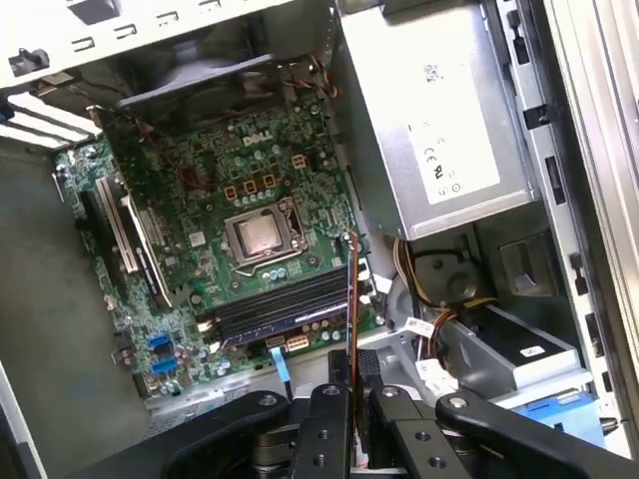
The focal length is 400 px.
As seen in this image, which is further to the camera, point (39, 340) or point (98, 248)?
point (98, 248)

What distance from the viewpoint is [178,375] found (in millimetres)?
372

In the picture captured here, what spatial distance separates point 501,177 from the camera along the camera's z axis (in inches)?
8.82

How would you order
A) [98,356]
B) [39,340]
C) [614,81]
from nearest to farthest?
1. [614,81]
2. [39,340]
3. [98,356]

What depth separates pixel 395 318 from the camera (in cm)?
38.6

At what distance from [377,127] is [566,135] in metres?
0.101

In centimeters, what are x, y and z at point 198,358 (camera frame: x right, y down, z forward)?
(-11.6, 10.9, 37.3)

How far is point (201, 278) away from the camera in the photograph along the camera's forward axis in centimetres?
36.7

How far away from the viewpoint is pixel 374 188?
27.4cm

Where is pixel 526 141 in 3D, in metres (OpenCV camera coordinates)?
(0.115, -0.057, 0.218)

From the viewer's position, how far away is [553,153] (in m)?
0.214

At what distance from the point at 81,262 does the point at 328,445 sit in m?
0.344

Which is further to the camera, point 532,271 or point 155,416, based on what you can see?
point 155,416

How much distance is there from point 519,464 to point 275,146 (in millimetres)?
307

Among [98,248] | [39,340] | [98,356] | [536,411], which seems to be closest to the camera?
[536,411]

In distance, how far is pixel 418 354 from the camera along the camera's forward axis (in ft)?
1.190

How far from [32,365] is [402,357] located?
0.273m

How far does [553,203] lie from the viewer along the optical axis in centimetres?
21.7

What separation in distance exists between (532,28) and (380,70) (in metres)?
0.081

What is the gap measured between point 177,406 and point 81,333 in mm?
120

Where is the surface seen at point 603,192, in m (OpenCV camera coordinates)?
(0.152, -0.028, 0.209)

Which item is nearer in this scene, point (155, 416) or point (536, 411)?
point (536, 411)

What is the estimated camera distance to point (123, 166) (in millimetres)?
292
